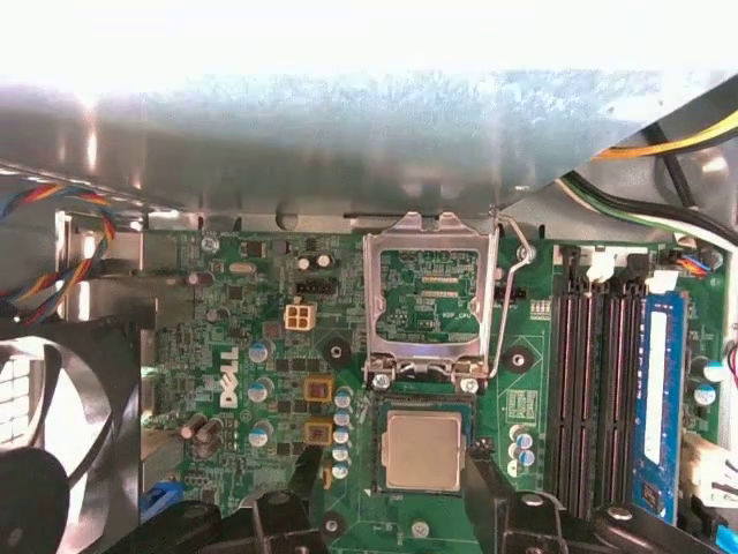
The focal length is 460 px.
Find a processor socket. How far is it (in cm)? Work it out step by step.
Position in the image: (423, 443)
Opposite edges: (422, 489), (424, 411)
Span in the image = √((424 - 422)² + (489 - 411)²) = 78 px
True span ≈ 3.3 cm
Distance from the camera = focal length × true span / span in the image = 460 × 3.3 / 78 = 19.5 cm
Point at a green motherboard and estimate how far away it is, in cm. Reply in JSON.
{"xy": [251, 274], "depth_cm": 19.5}
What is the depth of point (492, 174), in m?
0.103
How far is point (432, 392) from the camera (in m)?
0.190
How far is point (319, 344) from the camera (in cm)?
19.4
